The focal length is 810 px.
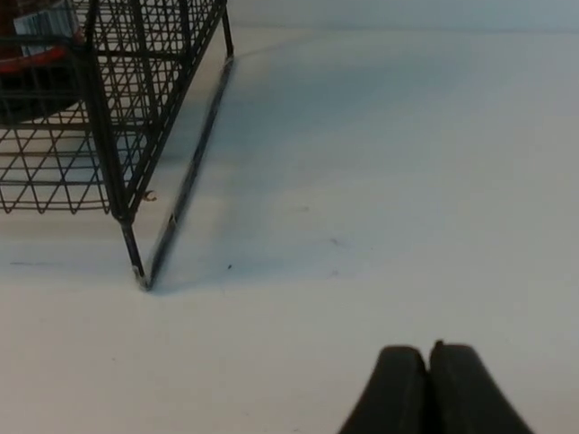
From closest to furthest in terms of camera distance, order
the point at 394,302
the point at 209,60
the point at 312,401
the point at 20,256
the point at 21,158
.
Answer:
the point at 312,401
the point at 394,302
the point at 20,256
the point at 21,158
the point at 209,60

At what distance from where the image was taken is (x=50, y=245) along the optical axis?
1.332ft

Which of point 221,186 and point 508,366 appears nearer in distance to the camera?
point 508,366

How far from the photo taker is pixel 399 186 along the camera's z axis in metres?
0.422

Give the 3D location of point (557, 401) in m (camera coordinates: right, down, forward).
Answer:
(0.102, 0.071, 0.303)

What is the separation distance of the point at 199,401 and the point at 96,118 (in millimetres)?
118

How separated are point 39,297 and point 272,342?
10.8 cm

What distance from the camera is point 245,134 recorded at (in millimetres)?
476

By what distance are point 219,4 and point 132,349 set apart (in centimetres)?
25.9

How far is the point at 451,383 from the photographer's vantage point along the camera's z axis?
99 mm

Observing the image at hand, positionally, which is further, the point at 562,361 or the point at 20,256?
the point at 20,256

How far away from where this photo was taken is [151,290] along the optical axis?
1.228ft

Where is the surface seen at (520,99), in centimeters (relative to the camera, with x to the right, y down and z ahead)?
(14.1, -7.2, 48.5)

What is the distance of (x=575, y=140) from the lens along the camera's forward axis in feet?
1.461

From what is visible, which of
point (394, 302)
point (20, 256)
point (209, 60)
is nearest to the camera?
point (394, 302)

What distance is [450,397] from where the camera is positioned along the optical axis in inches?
3.75

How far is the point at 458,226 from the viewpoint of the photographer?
0.393 metres

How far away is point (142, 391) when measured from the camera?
1.077ft

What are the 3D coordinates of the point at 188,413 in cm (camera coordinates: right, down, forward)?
(-3.7, 7.4, 31.7)

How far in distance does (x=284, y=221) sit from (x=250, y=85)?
14.5 centimetres

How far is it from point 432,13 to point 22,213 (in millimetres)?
300

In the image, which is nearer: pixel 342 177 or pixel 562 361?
pixel 562 361

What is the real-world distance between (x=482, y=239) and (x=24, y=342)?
20.5cm
